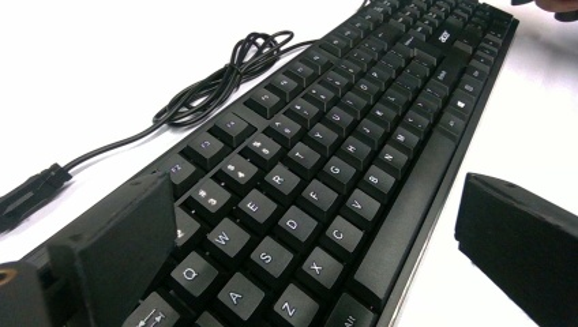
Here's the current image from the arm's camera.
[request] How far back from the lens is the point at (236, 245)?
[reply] 122 millimeters.
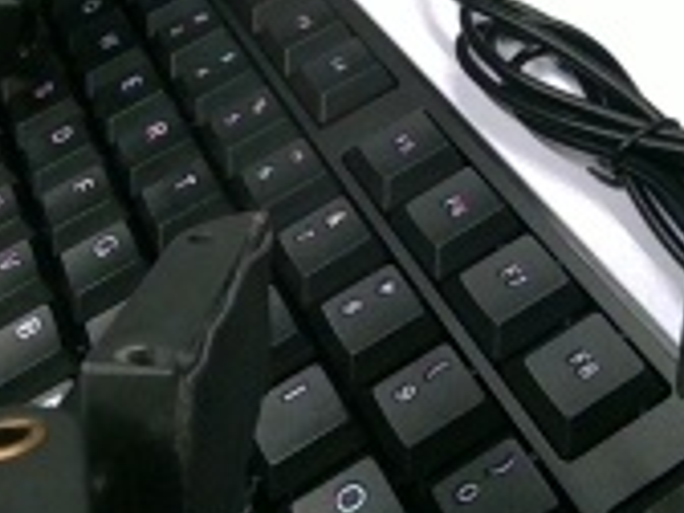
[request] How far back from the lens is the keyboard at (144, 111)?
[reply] 196 millimeters.
